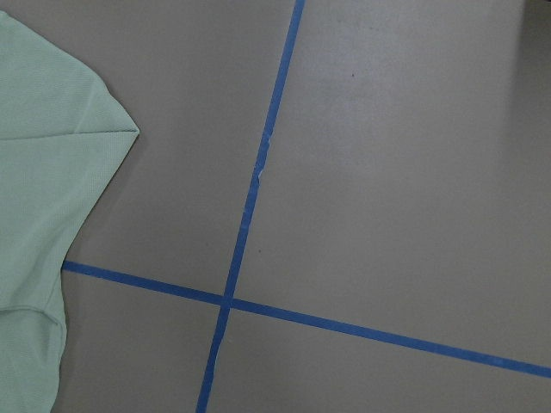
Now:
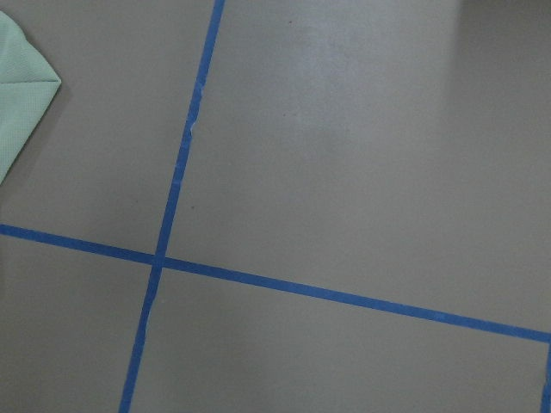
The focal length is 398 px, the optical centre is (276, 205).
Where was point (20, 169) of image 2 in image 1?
[100, 213]
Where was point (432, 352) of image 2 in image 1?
[490, 397]
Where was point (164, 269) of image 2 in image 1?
[232, 310]
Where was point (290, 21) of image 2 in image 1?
[352, 75]
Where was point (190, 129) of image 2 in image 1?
[258, 176]
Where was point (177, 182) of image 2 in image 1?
[245, 227]
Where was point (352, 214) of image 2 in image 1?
[412, 260]
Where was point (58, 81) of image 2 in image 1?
[136, 131]
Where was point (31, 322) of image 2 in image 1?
[108, 357]
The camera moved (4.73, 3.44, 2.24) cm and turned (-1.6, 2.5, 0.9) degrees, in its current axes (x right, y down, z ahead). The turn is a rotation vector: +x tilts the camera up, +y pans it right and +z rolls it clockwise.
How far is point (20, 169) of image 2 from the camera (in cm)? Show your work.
Match in image 1: (100, 213)
Lens distortion: small
Corrected for the turn = (100, 213) rotated by (1.6, -2.5, -0.9) degrees = (79, 205)
Parallax in x = 79 − 20 = 59 px
Pixels from centre = 79 − 276 = -197 px
Depth = (focal length × move right − pixels from centre × move ahead) / parallax = (398 × 4.73 − (-197) × 2.24) / 59 = (1882.54 − (-441.28)) / 59 = 2323.82 / 59 = 39.4 cm
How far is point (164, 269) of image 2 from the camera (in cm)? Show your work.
Match in image 1: (232, 310)
Lens distortion: small
Corrected for the turn = (232, 310) rotated by (1.6, -2.5, -0.9) degrees = (216, 300)
Parallax in x = 216 − 164 = 52 px
Pixels from centre = 216 − 276 = -60 px
Depth = (focal length × move right − pixels from centre × move ahead) / parallax = (398 × 4.73 − (-60) × 2.24) / 52 = (1882.54 − (-134.4)) / 52 = 2016.94 / 52 = 38.8 cm
